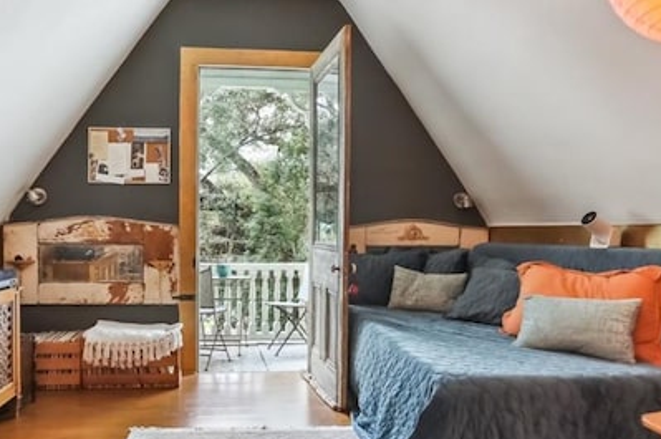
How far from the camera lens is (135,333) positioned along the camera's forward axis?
11.7 ft

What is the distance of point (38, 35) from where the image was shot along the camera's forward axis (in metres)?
2.60

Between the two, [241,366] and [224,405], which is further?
[241,366]

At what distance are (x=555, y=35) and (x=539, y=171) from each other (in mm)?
1083

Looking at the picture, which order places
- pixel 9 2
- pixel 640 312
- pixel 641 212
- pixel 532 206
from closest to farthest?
1. pixel 9 2
2. pixel 640 312
3. pixel 641 212
4. pixel 532 206

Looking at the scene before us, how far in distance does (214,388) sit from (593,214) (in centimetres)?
266

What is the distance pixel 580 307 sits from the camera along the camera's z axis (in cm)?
268

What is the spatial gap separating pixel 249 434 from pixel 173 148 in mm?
2193

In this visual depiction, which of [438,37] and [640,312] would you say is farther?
[438,37]

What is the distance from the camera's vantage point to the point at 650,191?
2909 mm

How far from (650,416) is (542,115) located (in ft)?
6.65

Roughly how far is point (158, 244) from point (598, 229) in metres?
2.92

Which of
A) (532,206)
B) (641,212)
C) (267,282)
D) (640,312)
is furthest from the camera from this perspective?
(267,282)

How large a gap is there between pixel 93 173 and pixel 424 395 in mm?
2951

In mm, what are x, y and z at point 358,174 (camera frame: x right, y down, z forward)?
(210, -353, 4335)

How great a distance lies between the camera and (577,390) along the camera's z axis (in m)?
2.14

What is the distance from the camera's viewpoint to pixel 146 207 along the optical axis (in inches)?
156

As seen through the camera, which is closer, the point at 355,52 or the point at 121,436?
the point at 121,436

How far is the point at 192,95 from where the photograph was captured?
4.00 meters

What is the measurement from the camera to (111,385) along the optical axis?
353 centimetres

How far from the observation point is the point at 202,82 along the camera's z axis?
4.67 meters

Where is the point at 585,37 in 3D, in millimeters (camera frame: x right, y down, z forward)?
(1121, -807, 2534)

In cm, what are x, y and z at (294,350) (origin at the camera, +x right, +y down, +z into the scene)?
(-36, 125, 506)
